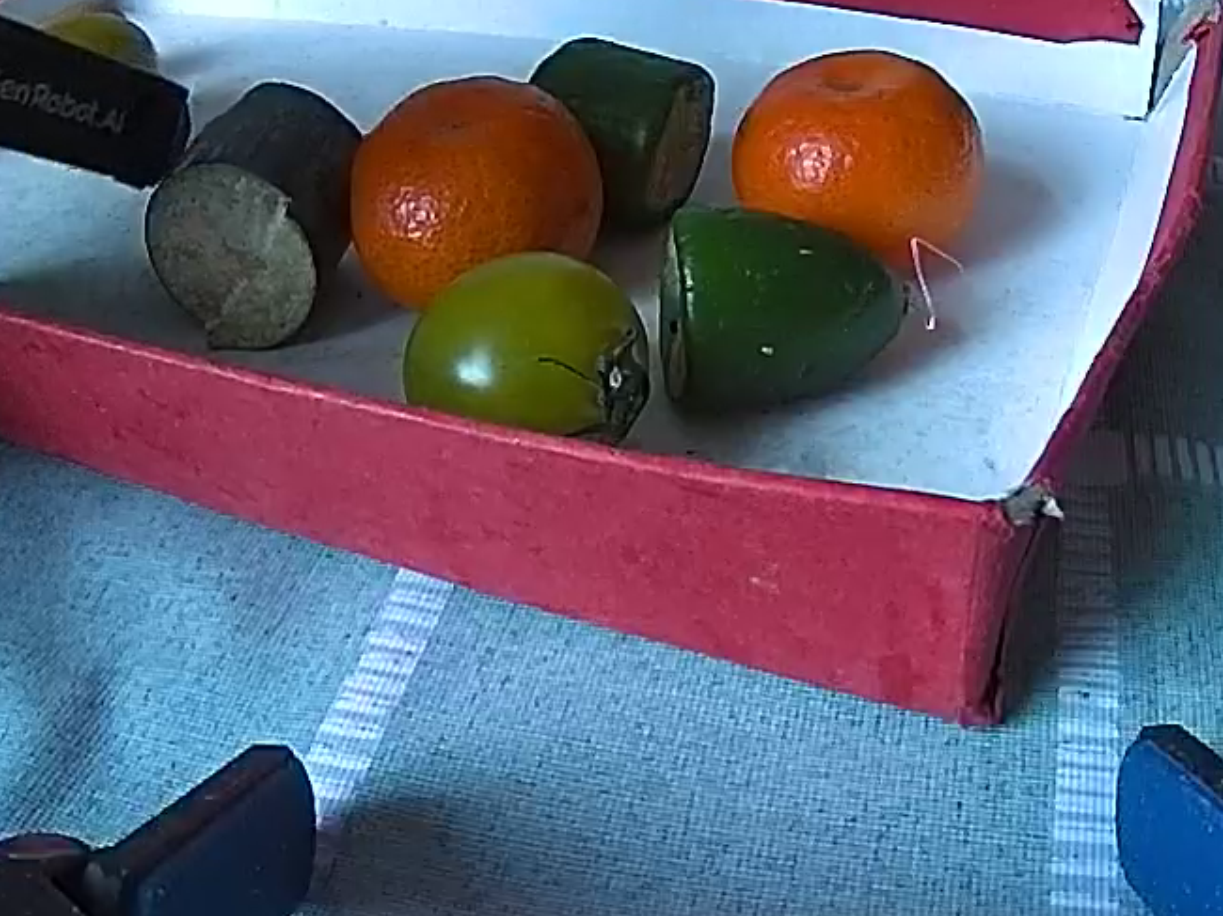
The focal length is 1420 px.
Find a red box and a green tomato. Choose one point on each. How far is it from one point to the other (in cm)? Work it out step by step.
Red box: at (851, 587), depth: about 16.2 cm
Green tomato: at (527, 341), depth: about 19.2 cm
Difference in the image plane: about 5.1 cm
Depth difference = 19.2 - 16.2 = 3.0 cm
Distance = sqrt(difference in the image plane^2 + depth difference^2) = sqrt(5.1^2 + 3.0^2) = 5.9 cm
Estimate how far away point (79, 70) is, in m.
0.202
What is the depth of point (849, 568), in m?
0.161
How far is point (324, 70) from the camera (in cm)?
33.6
